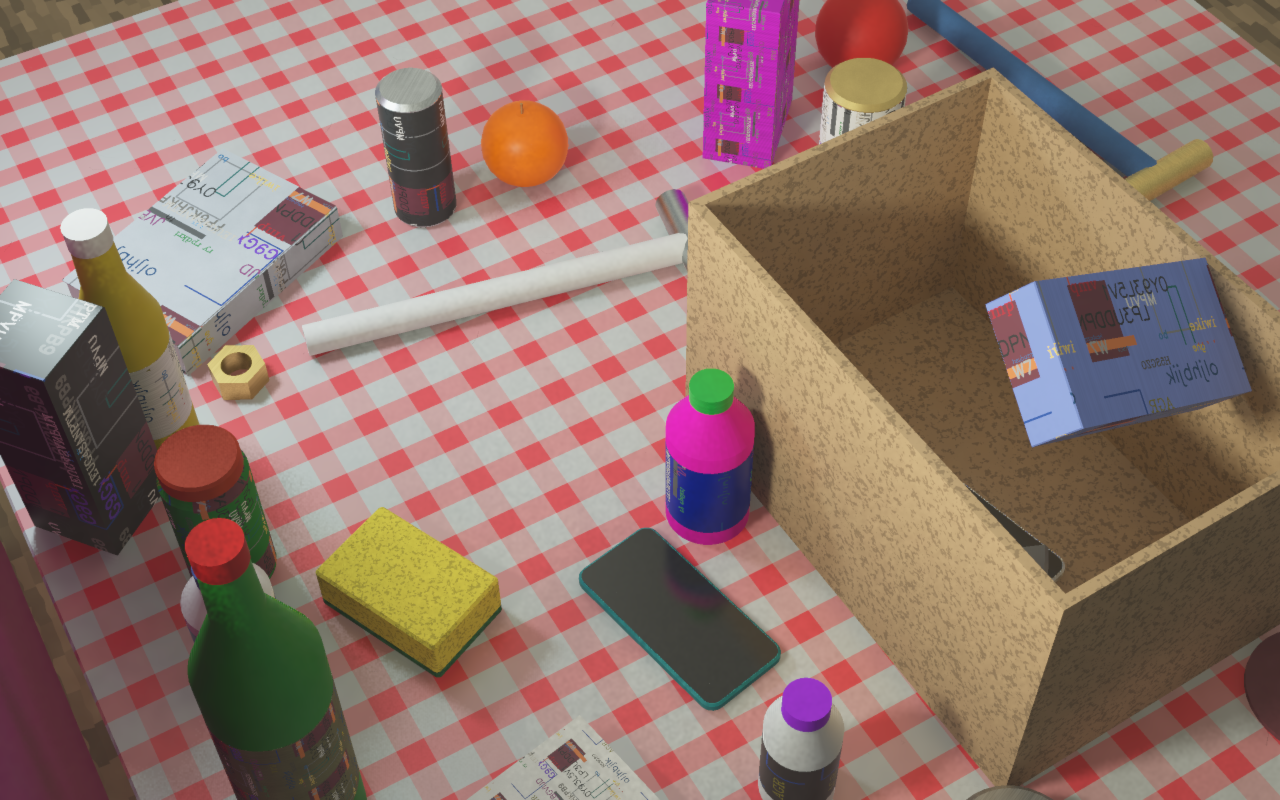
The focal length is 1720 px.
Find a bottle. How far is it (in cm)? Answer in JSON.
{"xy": [709, 461], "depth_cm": 116.4}
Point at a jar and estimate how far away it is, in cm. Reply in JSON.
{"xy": [212, 488], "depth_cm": 111.5}
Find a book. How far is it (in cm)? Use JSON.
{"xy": [222, 250], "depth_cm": 138.5}
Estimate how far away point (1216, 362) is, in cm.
108.4
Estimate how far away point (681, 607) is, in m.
1.195
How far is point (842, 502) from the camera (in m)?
1.136
